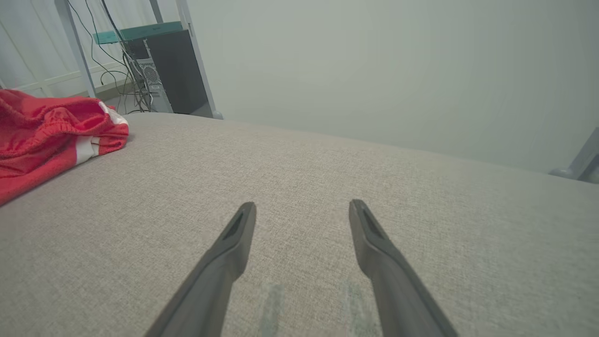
the point at column 473, row 205 further than 40 cm from cam
True or false?
false
Report the depth value at the point at column 132, row 246.
It's about 17.2 cm away.
Estimate depth: the point at column 86, row 183.
I'd say 25.3 cm.
Which is at less depth: the point at column 52, row 262 or the point at column 161, row 19?
It looks like the point at column 52, row 262 is nearer.
camera to the point at column 136, row 68 distance pls
I'd say 102.2 cm.
